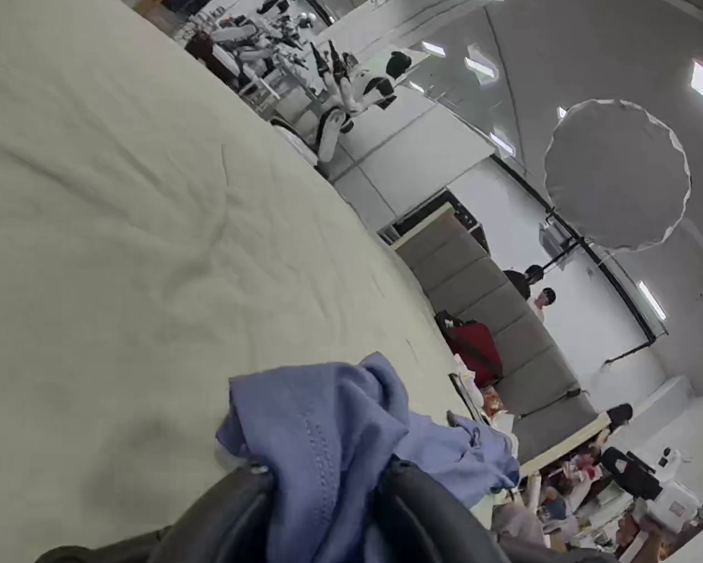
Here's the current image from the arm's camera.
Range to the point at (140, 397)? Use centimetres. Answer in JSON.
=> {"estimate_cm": 9.9}
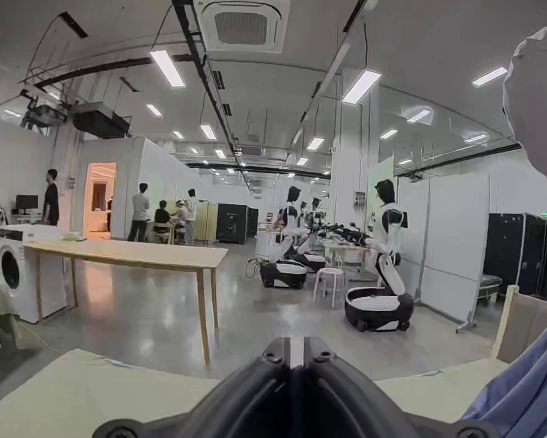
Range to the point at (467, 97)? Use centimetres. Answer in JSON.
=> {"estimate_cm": 495.2}
